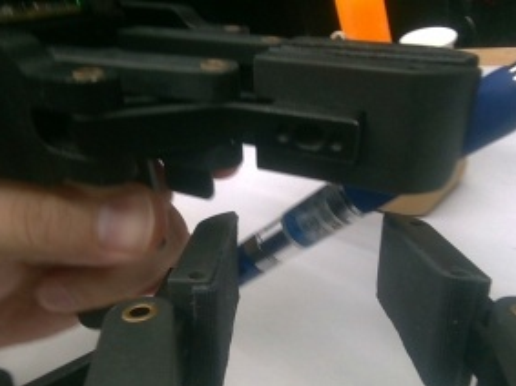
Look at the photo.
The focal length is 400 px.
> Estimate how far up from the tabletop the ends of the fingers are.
around 90 mm
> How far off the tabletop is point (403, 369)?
around 0 mm
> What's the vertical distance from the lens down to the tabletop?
around 161 mm
